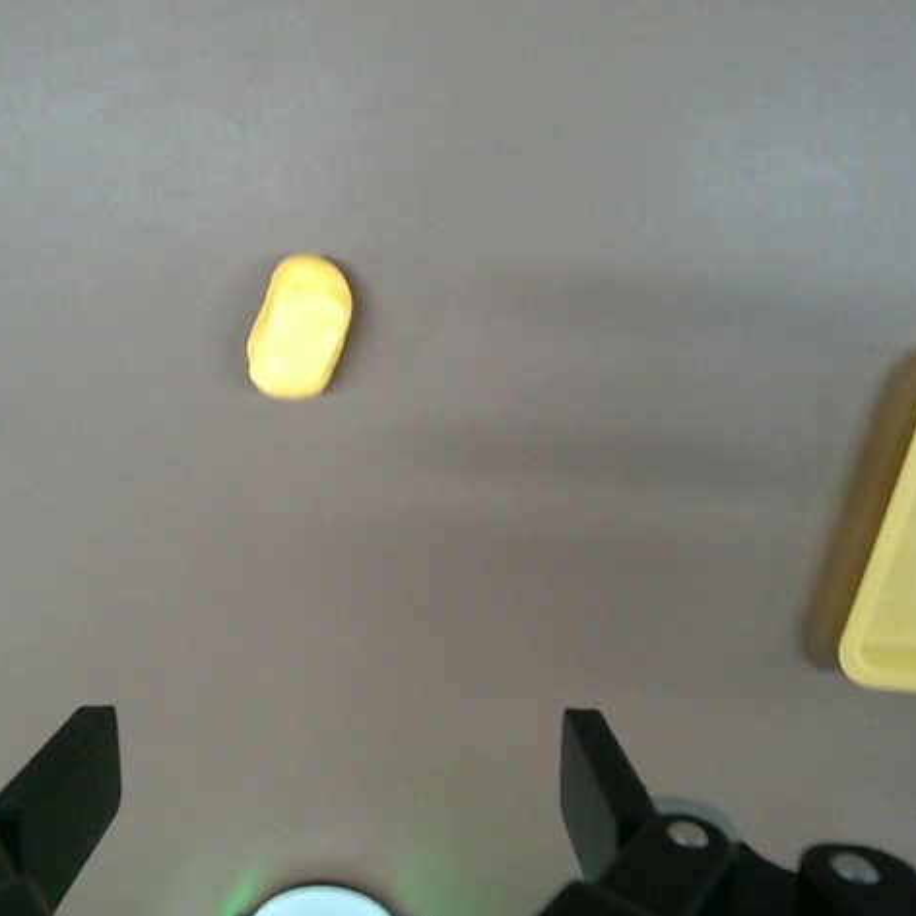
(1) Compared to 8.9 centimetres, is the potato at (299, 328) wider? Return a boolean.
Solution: false
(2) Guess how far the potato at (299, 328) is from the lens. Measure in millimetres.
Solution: 459 millimetres
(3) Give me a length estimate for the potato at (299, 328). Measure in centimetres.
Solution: 9.5 centimetres
